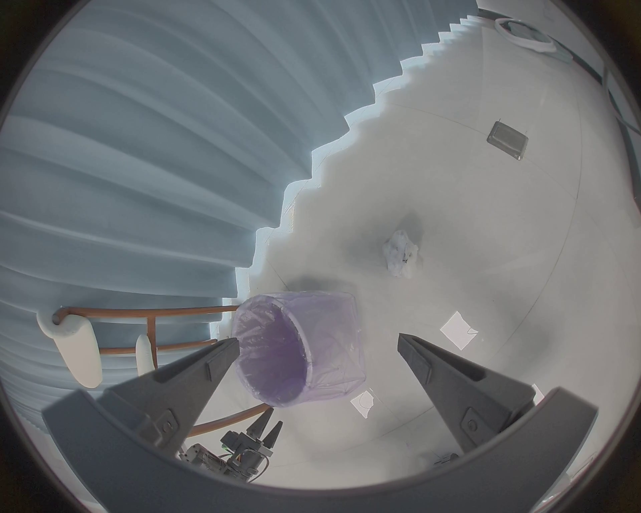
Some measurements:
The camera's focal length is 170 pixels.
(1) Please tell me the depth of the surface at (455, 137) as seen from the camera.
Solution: 37.8 cm
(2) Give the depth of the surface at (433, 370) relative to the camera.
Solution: 5.9 cm
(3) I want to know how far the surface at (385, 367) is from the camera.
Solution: 41.1 cm
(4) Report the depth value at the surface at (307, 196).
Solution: 66.3 cm
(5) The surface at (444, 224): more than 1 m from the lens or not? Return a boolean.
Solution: false
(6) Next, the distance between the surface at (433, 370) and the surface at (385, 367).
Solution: 45.3 cm
